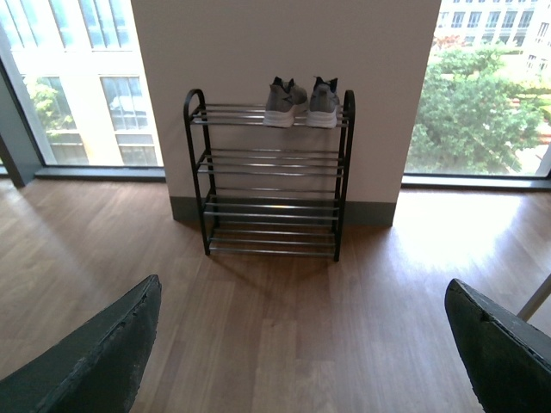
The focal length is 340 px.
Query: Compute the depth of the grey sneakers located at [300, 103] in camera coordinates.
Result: 990 millimeters
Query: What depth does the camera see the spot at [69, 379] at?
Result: 62 millimeters
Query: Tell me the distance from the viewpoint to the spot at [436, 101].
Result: 1484 millimeters
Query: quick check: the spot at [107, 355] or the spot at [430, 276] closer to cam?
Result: the spot at [107, 355]
